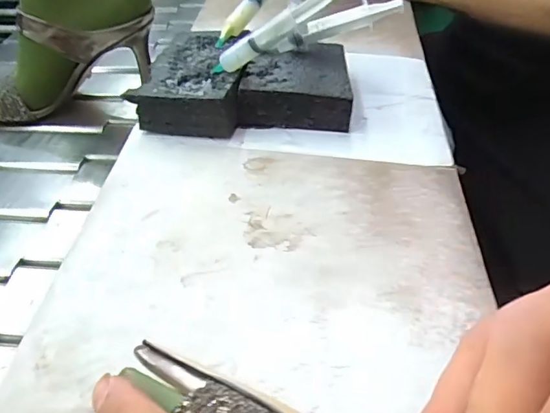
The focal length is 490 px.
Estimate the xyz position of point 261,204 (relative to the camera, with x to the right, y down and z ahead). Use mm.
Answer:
(-9, -1, 324)

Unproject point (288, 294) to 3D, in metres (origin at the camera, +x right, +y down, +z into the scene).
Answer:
(0.008, 0.049, 0.270)

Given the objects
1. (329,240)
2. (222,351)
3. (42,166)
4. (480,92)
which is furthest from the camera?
(480,92)

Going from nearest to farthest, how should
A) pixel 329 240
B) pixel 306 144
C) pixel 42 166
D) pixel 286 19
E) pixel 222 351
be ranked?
1. pixel 222 351
2. pixel 329 240
3. pixel 286 19
4. pixel 306 144
5. pixel 42 166

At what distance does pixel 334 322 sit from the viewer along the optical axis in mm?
255

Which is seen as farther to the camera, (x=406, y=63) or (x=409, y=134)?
(x=406, y=63)

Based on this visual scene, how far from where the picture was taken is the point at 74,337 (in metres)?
0.253

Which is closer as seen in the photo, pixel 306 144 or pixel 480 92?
pixel 306 144

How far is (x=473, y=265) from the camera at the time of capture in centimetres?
28.1

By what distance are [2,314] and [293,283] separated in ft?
0.682

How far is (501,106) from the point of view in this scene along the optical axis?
27.15 inches

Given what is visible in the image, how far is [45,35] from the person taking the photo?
46.8cm

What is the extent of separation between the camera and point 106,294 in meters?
0.271

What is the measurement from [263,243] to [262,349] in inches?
2.82

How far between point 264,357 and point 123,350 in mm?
73

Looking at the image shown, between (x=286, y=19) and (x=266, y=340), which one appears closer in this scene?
(x=266, y=340)

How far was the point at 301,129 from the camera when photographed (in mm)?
384

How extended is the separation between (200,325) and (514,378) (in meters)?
0.170

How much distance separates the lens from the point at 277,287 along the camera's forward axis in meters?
0.273

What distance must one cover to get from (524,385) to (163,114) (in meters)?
0.312

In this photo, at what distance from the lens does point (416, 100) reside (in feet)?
1.366

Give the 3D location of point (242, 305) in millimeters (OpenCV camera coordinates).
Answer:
(-18, 54, 266)

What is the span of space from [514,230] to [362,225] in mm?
593
